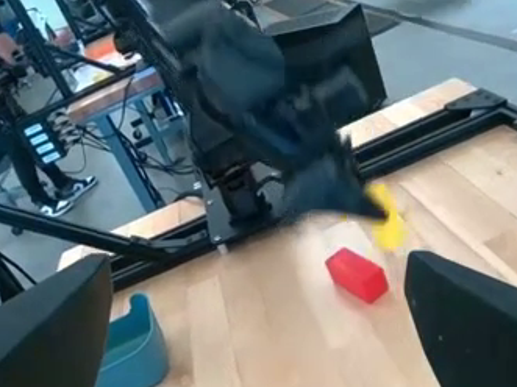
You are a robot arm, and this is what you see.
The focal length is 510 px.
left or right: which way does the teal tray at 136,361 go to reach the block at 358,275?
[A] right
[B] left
A
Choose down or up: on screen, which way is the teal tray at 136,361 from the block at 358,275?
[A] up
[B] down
B
